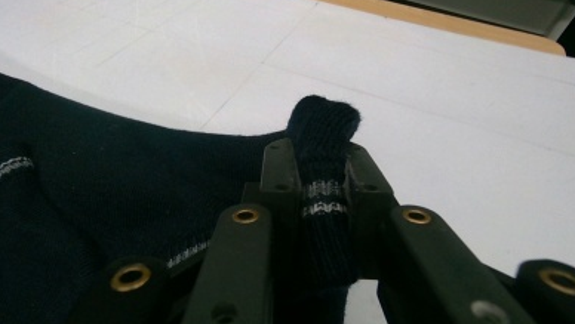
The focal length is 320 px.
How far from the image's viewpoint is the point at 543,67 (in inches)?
11.91

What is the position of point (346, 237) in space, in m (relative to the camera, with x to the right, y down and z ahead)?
(0.015, 0.020, 0.084)

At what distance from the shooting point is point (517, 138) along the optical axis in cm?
23.5

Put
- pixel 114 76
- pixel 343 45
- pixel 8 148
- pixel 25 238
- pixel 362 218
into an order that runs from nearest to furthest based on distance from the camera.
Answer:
pixel 362 218, pixel 25 238, pixel 8 148, pixel 114 76, pixel 343 45

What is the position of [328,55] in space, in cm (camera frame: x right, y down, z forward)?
(3.8, -9.8, 29.5)

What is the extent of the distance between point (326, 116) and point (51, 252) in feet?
0.43

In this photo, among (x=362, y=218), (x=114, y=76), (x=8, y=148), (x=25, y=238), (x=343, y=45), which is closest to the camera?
(x=362, y=218)

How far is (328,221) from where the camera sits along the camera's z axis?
0.09 metres

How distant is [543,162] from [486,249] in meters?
0.09

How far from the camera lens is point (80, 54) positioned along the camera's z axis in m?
0.27

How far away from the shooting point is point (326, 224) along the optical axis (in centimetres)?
8.5

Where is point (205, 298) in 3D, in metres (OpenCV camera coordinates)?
(-0.013, 0.022, 0.051)

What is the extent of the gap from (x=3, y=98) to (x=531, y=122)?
36.7 centimetres

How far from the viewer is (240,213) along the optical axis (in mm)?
73

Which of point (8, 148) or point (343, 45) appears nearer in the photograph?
point (8, 148)

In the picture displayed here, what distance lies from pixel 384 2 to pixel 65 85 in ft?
1.26

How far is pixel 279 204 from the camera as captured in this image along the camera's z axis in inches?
3.11

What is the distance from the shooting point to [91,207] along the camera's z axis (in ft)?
0.54

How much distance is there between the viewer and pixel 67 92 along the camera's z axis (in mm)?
239

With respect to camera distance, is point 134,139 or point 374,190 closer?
point 374,190

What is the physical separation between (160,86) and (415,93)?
0.673 ft

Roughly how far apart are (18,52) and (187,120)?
173 mm
